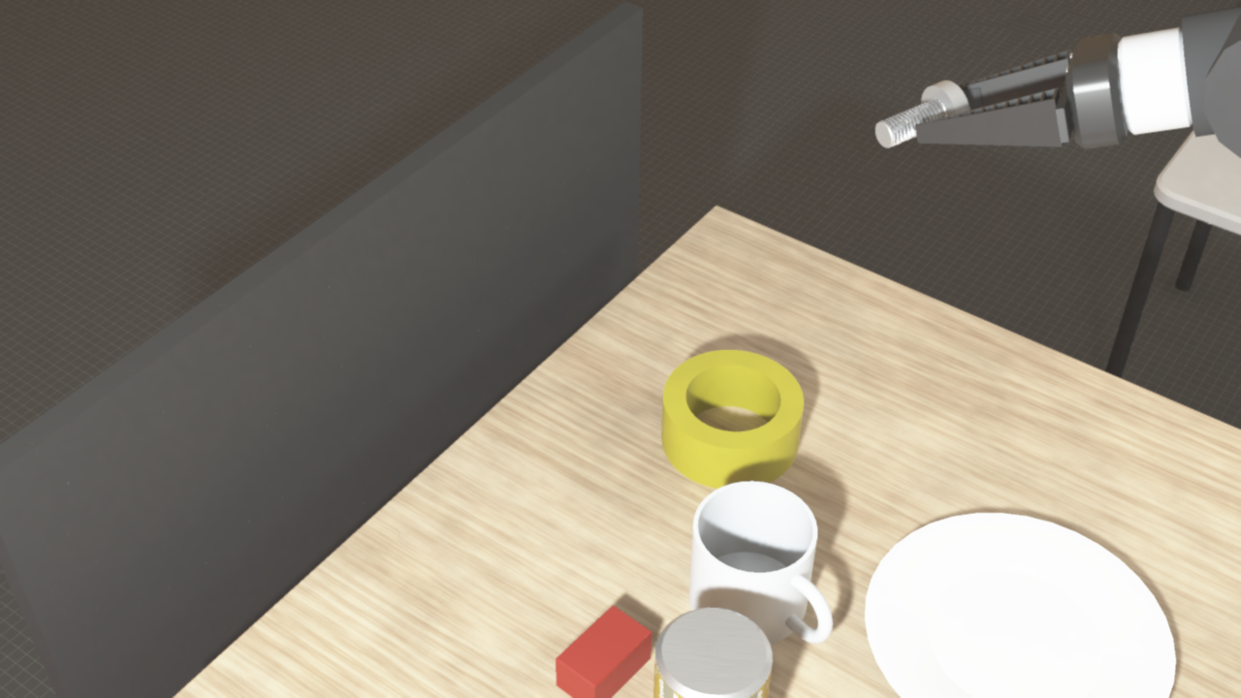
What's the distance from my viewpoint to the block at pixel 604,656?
1033mm
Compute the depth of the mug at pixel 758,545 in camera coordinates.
1132mm
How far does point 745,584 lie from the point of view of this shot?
1033mm
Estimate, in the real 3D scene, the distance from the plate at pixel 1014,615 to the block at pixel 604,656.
307mm
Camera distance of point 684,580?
1124mm
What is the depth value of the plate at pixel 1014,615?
1098mm
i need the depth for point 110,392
1015mm
